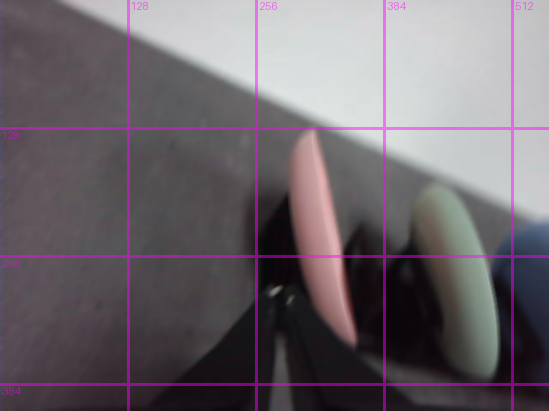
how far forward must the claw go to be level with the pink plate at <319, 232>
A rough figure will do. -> 0.13 m
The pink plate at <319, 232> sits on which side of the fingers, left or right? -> right
